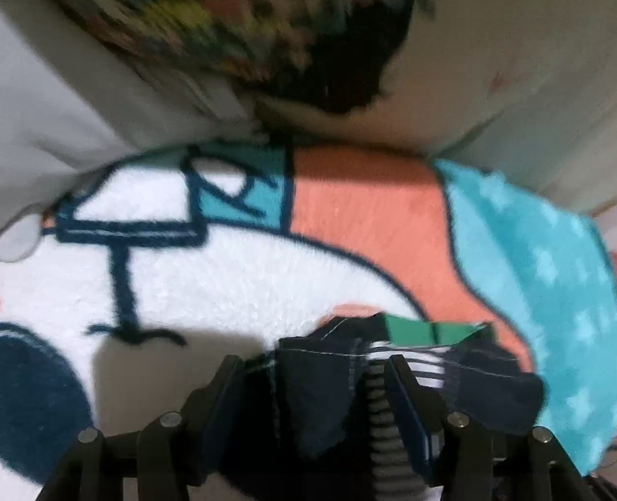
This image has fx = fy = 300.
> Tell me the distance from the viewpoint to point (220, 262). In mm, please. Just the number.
158
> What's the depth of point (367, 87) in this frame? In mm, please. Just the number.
144
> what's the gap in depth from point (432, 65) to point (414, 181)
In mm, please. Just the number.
110
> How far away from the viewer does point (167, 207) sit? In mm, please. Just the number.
162
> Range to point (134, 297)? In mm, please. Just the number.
137
